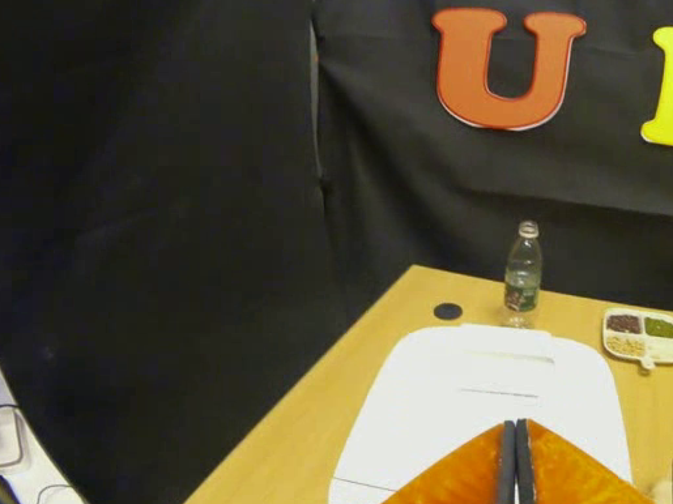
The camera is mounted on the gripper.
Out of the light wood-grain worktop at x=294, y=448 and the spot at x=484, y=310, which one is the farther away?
The spot at x=484, y=310.
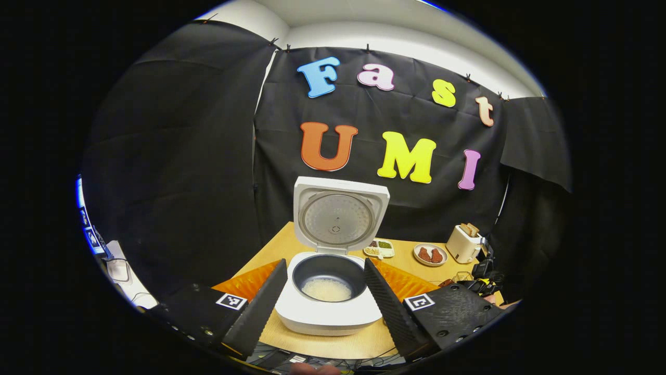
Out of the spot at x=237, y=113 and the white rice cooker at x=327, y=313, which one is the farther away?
The spot at x=237, y=113.
